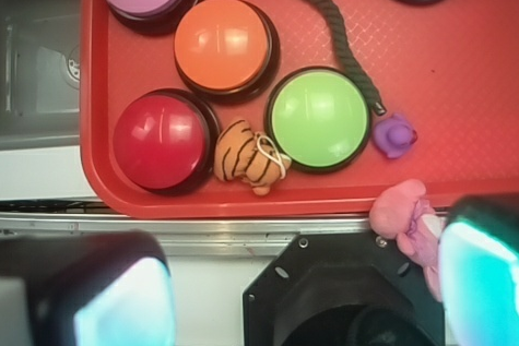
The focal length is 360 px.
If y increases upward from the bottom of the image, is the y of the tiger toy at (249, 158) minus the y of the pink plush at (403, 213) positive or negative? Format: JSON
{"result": "positive"}

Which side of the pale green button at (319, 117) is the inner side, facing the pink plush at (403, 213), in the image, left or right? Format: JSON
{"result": "right"}

